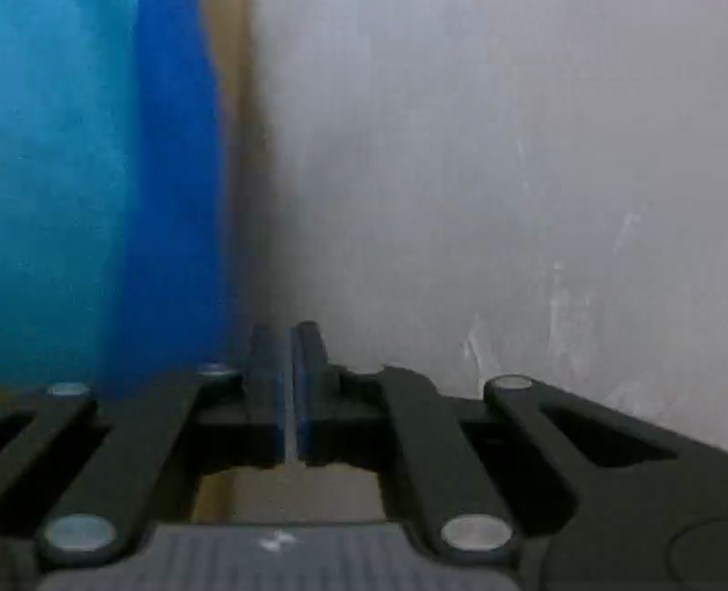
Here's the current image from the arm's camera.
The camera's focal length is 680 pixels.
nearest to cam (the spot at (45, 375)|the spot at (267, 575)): the spot at (267, 575)
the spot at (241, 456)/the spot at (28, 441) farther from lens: the spot at (241, 456)
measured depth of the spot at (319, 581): 5.7 cm
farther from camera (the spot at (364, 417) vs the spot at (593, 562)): the spot at (364, 417)
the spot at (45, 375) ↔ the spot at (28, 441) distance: 18.2 cm
